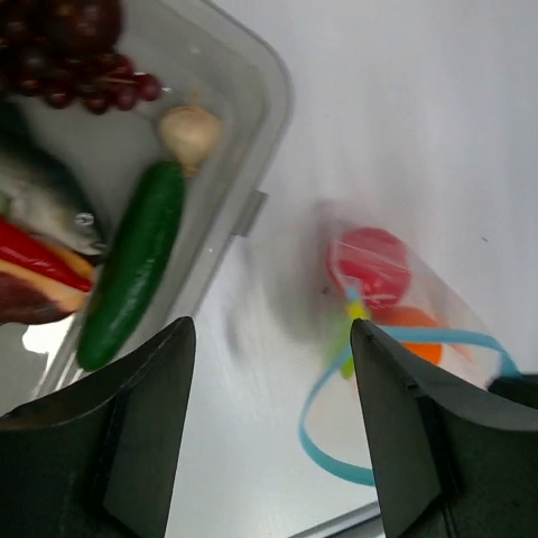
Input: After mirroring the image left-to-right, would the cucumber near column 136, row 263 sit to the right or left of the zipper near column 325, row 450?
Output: right
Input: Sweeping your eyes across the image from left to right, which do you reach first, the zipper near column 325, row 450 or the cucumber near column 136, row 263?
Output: the cucumber
